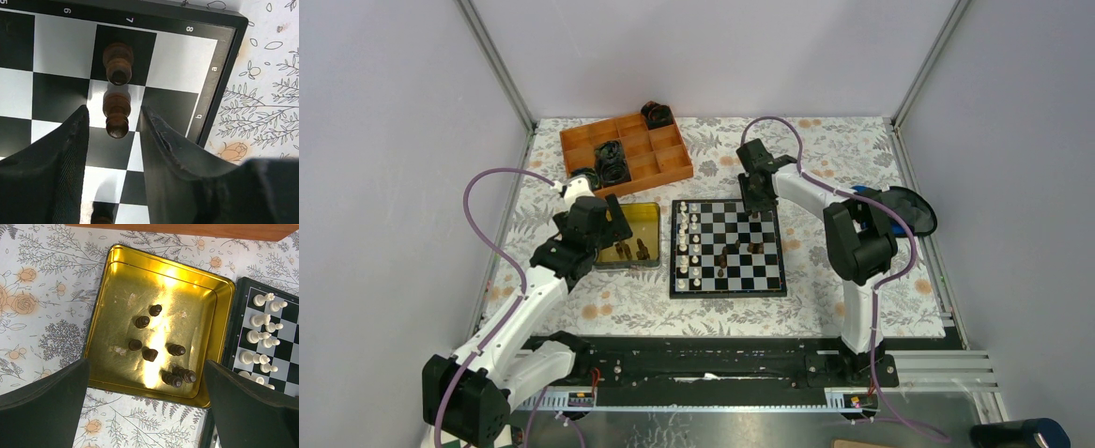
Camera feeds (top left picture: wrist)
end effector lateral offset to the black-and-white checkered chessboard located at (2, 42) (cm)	left 5.9
